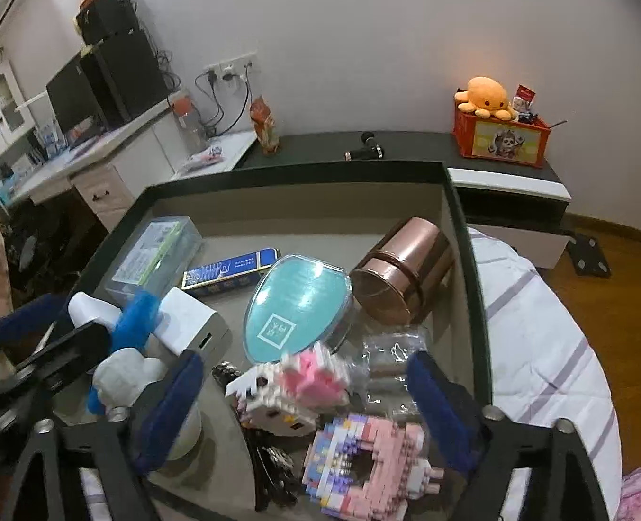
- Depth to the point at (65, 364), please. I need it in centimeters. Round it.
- The depth is 7 centimeters.
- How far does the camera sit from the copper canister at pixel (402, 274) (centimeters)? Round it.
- The copper canister at pixel (402, 274) sits about 15 centimeters away.
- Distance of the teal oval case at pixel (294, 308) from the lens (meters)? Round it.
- 0.16 meters.
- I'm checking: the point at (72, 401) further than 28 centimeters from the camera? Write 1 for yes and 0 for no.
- 0
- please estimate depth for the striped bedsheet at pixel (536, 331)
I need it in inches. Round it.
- Approximately 6 inches.
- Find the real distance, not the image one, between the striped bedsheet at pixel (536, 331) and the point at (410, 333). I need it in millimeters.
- Just about 97 millimeters.
